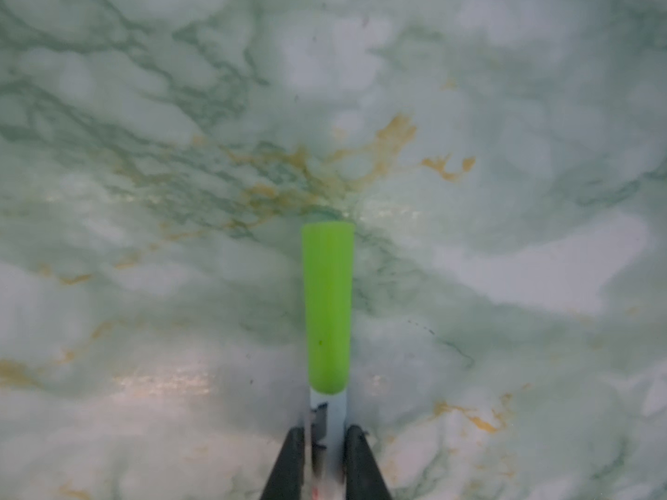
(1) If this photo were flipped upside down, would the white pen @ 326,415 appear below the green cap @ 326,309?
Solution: No.
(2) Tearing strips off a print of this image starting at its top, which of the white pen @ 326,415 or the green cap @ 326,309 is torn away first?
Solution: The green cap.
